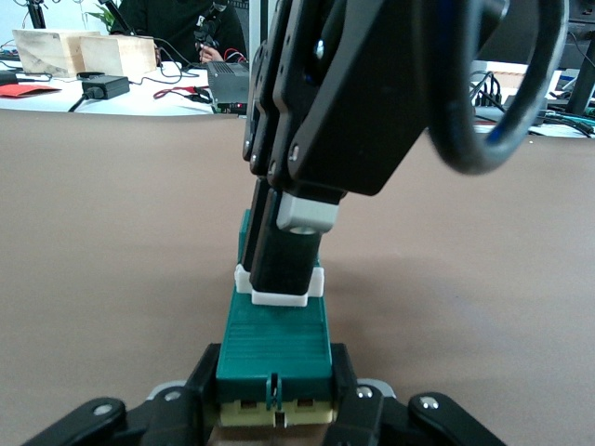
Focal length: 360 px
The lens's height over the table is 13.8 centimeters.
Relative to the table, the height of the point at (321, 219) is 8.0 centimeters.
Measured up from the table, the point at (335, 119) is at 11.6 centimeters.
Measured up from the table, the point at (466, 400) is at 0.0 centimeters.
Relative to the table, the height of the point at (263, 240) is 6.7 centimeters.
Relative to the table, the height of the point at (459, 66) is 13.4 centimeters.
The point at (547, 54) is 13.5 centimeters above the table.
